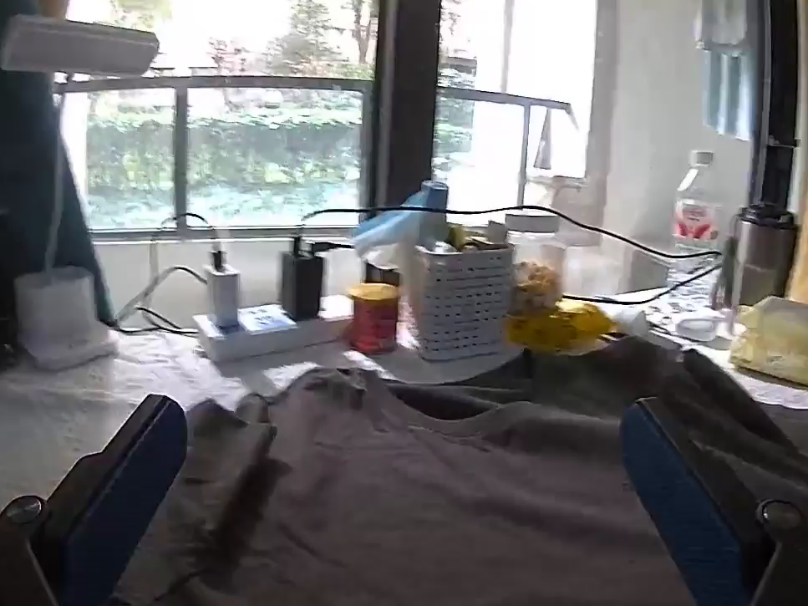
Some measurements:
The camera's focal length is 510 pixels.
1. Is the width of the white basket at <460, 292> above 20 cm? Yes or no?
no
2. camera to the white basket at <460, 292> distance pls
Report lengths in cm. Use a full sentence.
The white basket at <460, 292> sits 50.4 cm from the camera.
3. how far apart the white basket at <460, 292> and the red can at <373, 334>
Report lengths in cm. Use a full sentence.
Measured in 3D, the distance from the white basket at <460, 292> to the red can at <373, 334> is 9.9 cm.
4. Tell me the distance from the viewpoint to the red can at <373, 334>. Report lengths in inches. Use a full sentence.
The camera is separated from the red can at <373, 334> by 20.5 in.
